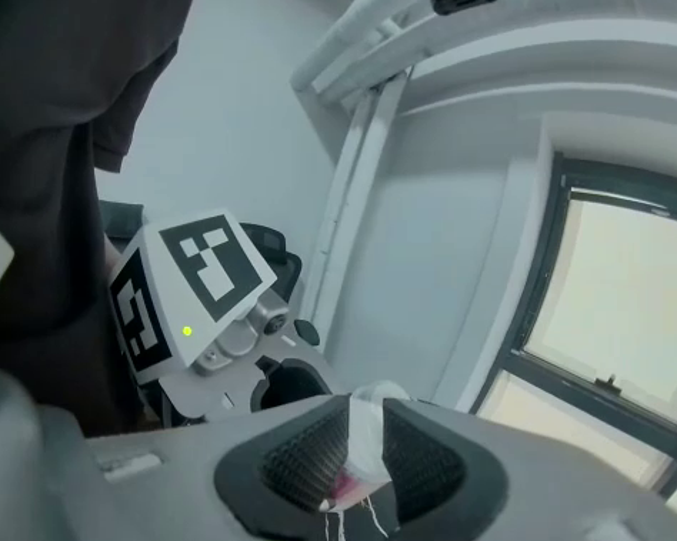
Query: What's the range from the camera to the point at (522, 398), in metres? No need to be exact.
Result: 0.62 metres.
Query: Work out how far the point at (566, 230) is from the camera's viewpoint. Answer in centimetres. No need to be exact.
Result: 58 centimetres.
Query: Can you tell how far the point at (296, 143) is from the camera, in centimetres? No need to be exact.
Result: 119 centimetres.
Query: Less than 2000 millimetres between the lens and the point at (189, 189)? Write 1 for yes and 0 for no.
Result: 1
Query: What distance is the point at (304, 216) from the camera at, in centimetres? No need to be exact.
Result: 132 centimetres.
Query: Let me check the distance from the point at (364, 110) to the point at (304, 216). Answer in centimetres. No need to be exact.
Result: 68 centimetres.
